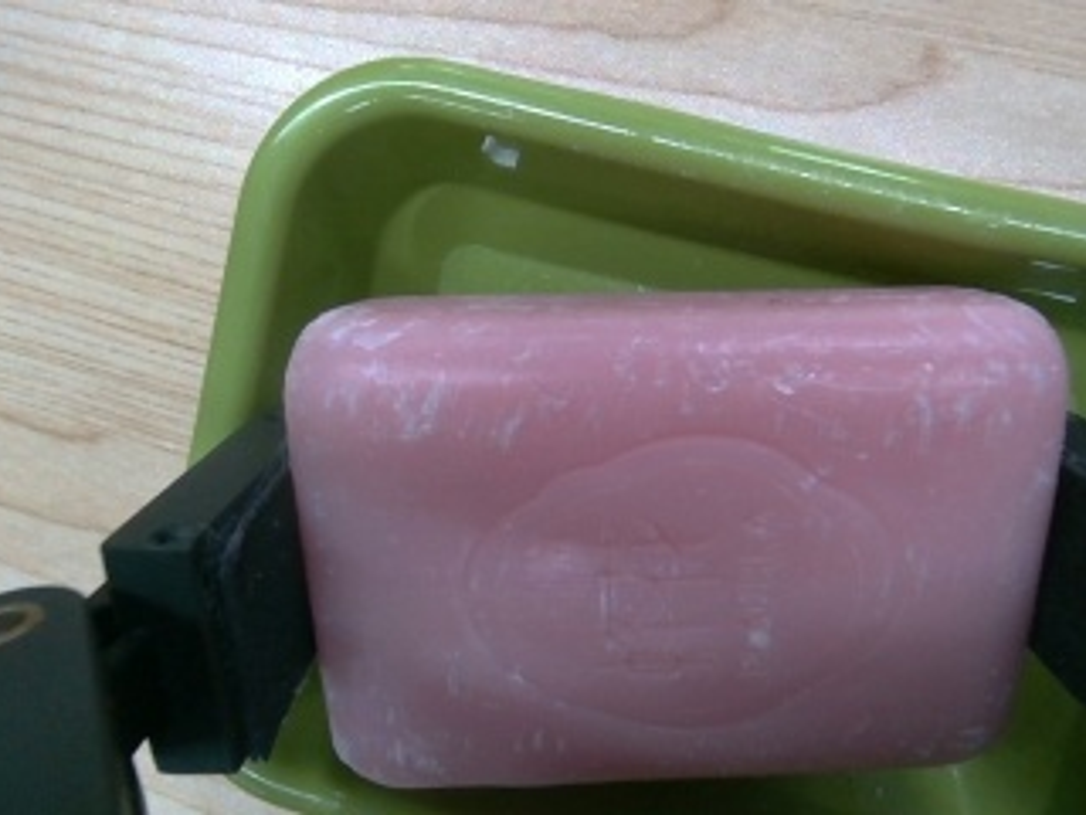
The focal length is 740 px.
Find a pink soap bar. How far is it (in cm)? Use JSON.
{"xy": [673, 507], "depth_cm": 6.8}
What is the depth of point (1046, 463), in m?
0.070
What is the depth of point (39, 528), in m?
0.128
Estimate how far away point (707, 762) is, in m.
0.076
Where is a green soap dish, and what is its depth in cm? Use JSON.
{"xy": [449, 178], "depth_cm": 9.9}
